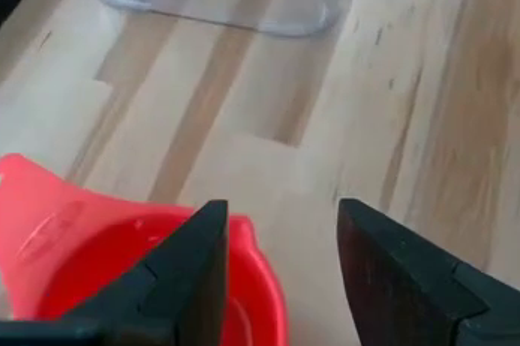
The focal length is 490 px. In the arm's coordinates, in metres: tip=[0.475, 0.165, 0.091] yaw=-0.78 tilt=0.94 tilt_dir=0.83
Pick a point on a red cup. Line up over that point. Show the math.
Red cup: at (95, 261)
Where the gripper would land: (287, 288)
Offset right in the image ≈ -0.063 m
Offset up in the image ≈ 0.011 m
Image right, in the arm's axes = (cos(yaw), sin(yaw)) = (cos(-0.78), sin(-0.78)) = (0.711, -0.703)
Image up, in the arm's axes = (-sin(yaw), cos(yaw)) = (0.703, 0.711)
Move = offset right × image right + offset up × image up = -0.063 × (0.711, -0.703) + 0.011 × (0.703, 0.711) = (-0.037, 0.052) m
New position = tip + move = (0.475, 0.165) + (-0.037, 0.052) = (0.438, 0.217) m
Distance to move = √((-0.037)² + 0.052²) = 0.064 m
Already lined up (within 0.02 m)? 0.064 ≥ 0.02, so no
